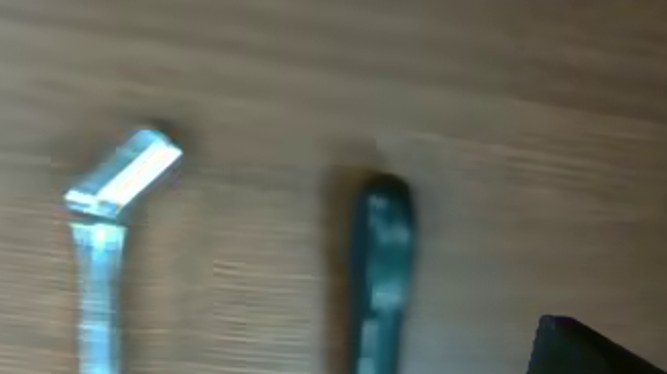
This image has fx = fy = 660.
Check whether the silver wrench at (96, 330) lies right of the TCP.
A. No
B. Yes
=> A.
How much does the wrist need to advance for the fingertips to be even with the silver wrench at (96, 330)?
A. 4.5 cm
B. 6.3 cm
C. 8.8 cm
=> C.
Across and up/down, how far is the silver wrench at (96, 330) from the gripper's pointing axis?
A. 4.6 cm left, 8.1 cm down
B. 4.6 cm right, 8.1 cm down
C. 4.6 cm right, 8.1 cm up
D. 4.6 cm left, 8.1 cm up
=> A.
